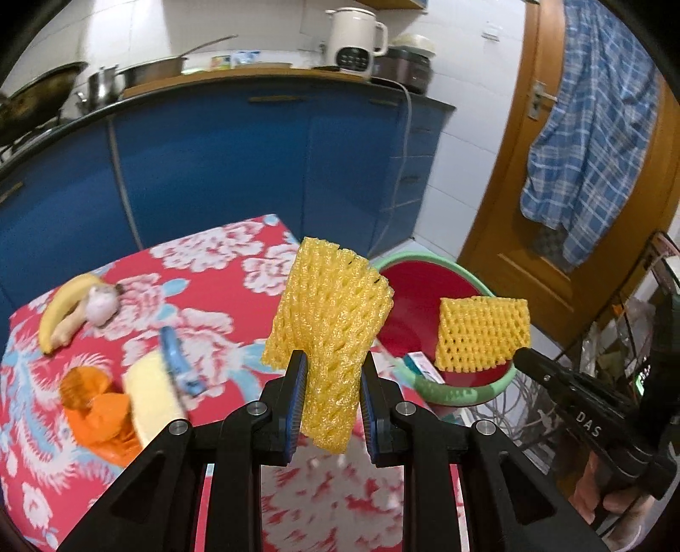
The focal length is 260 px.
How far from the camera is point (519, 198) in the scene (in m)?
0.865

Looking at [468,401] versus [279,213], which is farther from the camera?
[279,213]

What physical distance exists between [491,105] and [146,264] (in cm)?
129.0

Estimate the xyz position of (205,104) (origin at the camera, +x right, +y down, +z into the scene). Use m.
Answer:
(-0.255, -0.367, 0.375)

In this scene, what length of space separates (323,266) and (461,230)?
4.223ft

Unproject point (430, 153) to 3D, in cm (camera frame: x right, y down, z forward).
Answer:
(44.5, -63.8, 104.0)

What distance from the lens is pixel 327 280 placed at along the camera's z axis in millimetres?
113

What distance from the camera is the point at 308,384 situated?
0.100m

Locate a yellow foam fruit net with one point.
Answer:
(327,336)

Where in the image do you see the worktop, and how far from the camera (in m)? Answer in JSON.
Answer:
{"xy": [213, 272], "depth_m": 0.316}

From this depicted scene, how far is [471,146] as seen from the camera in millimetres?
941

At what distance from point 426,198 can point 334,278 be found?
1317mm

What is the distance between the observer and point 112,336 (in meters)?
0.223

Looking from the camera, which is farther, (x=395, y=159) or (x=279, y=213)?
(x=395, y=159)

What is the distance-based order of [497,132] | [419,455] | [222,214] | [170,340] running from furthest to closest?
[497,132]
[222,214]
[170,340]
[419,455]

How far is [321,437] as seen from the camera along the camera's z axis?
9.5 centimetres

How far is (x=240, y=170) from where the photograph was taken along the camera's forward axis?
535 millimetres

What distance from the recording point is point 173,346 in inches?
8.51

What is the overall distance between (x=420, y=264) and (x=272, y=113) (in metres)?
0.465
